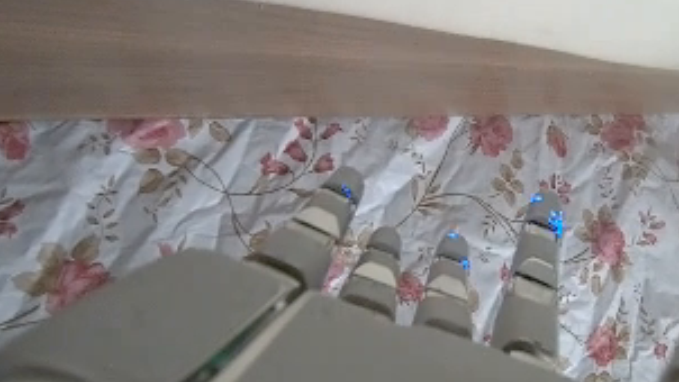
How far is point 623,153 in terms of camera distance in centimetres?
64.8

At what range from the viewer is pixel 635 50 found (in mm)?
385

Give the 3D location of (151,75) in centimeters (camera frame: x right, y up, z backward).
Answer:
(-13.4, 8.1, -45.1)

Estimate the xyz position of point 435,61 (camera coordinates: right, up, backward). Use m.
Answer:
(0.086, 0.106, -0.445)

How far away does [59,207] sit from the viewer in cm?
55.1

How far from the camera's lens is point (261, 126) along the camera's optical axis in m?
0.587

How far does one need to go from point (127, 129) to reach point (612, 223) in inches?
22.31

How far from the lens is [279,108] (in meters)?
0.547

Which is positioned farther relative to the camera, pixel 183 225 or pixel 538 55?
pixel 183 225

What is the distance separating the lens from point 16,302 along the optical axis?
537mm

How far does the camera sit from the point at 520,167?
0.623m

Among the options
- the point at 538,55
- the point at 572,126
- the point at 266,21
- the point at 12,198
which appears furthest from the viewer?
the point at 572,126

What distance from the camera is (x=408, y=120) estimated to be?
2.016 ft

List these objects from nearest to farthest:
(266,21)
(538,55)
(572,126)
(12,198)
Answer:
(266,21)
(538,55)
(12,198)
(572,126)

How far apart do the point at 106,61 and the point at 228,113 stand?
141mm

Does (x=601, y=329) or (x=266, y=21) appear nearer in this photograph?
(x=266, y=21)

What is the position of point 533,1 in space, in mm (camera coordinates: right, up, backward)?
(125, 115, -310)

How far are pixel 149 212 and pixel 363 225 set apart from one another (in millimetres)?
205

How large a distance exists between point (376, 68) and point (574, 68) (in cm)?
20.2

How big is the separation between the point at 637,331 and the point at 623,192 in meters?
0.180

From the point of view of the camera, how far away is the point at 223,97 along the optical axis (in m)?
0.505

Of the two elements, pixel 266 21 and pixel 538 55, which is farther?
pixel 538 55

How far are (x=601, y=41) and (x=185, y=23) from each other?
29.7 cm
